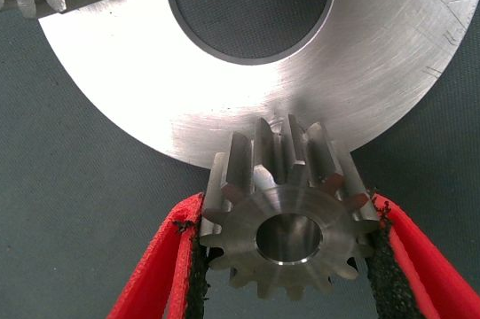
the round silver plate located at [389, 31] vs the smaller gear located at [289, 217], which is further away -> The round silver plate is more distant.
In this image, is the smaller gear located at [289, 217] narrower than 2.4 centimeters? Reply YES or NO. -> NO
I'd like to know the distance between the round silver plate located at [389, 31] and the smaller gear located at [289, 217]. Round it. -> Best guess: 6 centimeters.
